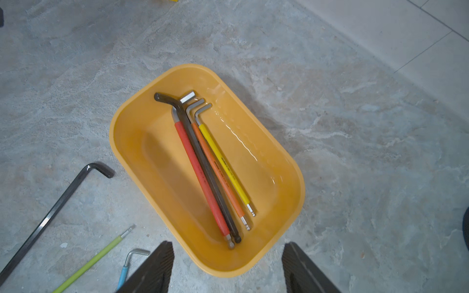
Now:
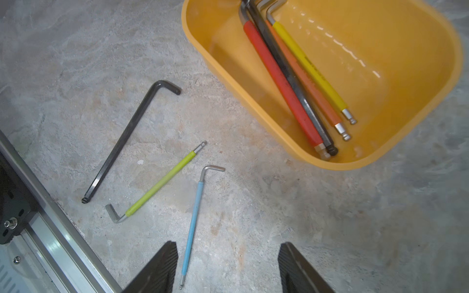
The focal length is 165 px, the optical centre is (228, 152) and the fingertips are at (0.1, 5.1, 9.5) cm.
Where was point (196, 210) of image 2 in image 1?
out of view
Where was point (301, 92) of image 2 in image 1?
[215, 190]
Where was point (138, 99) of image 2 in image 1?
[68, 178]
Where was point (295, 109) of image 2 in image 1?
[211, 204]
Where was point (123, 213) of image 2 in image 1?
out of view
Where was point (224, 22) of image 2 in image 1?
[159, 116]
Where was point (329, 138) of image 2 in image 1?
[235, 229]
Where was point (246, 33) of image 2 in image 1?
[176, 129]
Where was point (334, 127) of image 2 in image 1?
[240, 218]
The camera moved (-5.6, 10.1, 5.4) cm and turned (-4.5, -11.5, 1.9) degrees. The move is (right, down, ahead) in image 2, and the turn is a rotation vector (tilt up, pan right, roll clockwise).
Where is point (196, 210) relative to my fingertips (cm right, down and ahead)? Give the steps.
In image 1: out of view, so can't triangulate
Estimated depth ≈ 21.5 cm
Right of the camera ≈ -4.2 cm
Down from the camera ≈ 7.0 cm
Offset = (right, down, depth) − fingertips = (-4.2, 7.0, 21.5) − (0.1, 5.1, 9.5) = (-4.3, 1.9, 12.0) cm
Would closing now pinch that exact spot? no
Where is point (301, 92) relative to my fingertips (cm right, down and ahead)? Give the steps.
In image 1: (215, 190)
Lens distortion: small, but non-square pixels can throw off triangulation
Estimated depth ≈ 20.0 cm
Right of the camera ≈ 8.8 cm
Down from the camera ≈ -6.8 cm
Offset = (right, down, depth) − fingertips = (8.8, -6.8, 20.0) − (0.1, 5.1, 9.5) = (8.7, -11.9, 10.5) cm
Would closing now pinch that exact spot? no
